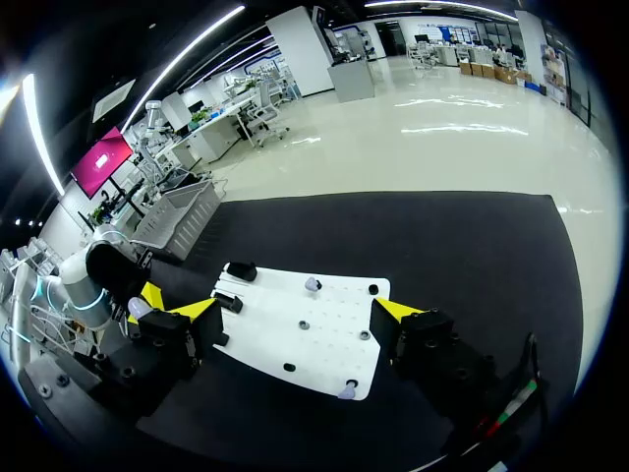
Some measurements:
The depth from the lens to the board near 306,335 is 0.24 m.
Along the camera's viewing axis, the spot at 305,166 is 2.13 m out.
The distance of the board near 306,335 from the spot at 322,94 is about 5.30 m.
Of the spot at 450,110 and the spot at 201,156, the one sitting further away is the spot at 201,156.
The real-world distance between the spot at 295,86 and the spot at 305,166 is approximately 3.95 m.
